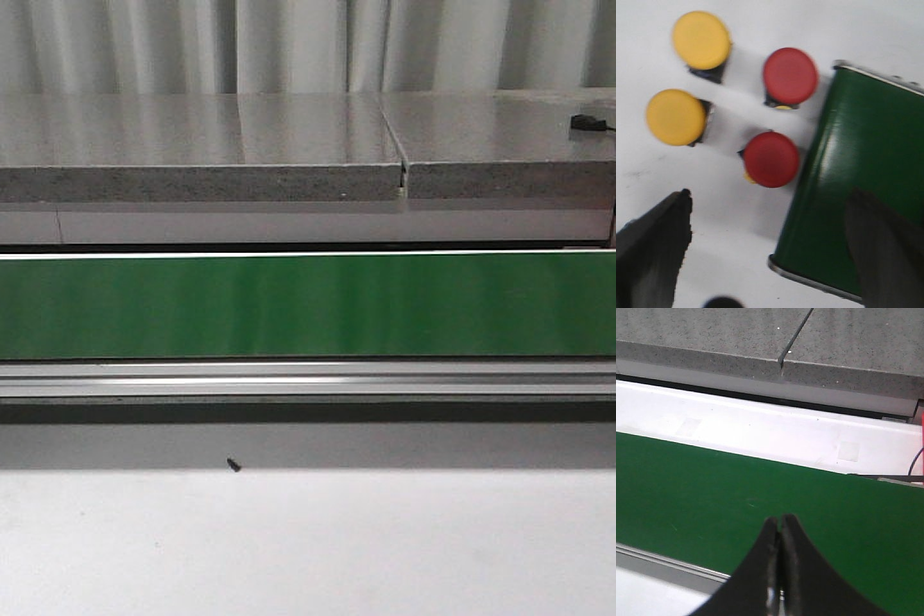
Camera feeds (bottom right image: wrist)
<question>What is the distance between pixel (825, 496) and the green belt at pixel (735, 500), measured point to point? Answer in a sentence.</question>
<answer>I get 0.101 m.</answer>
<question>How far from the camera would you say the green belt at pixel (735, 500) is? Tell me briefly.</question>
<answer>0.355 m, roughly.</answer>
<question>Say whether pixel (913, 375) sits closer to the lens than pixel (825, 496) does.</question>
<answer>no</answer>
<question>Is the camera closer to pixel (882, 411) than to pixel (655, 477)?</question>
<answer>no</answer>
<question>Which is farther away in this picture, pixel (705, 599) or pixel (758, 359)? Answer in a sentence.</question>
<answer>Pixel (758, 359) is the more distant one.</answer>
